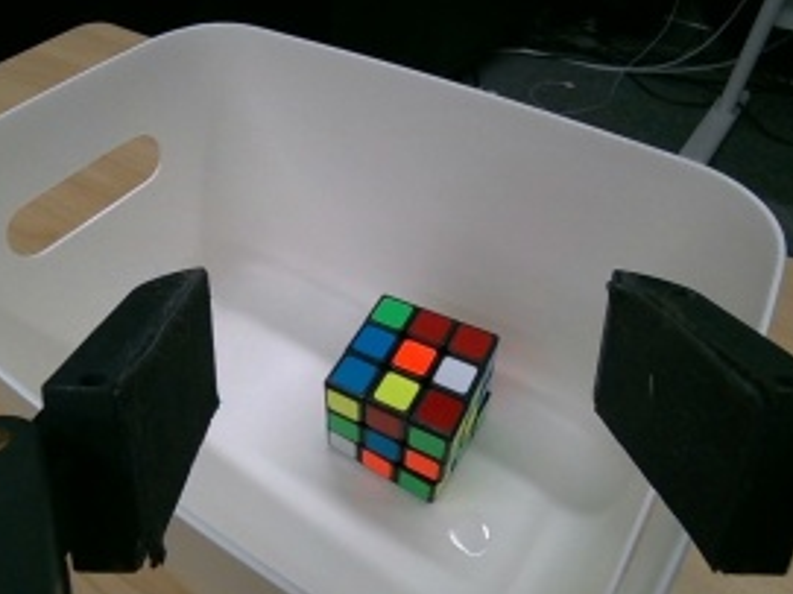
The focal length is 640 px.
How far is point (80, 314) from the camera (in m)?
0.307
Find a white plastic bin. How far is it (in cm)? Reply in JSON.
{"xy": [358, 182], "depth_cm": 30.4}
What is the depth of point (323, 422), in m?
0.316
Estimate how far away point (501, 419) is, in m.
0.312
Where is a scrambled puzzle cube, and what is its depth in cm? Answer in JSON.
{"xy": [405, 384], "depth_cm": 25.7}
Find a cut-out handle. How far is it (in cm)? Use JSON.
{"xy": [71, 203], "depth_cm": 44.1}
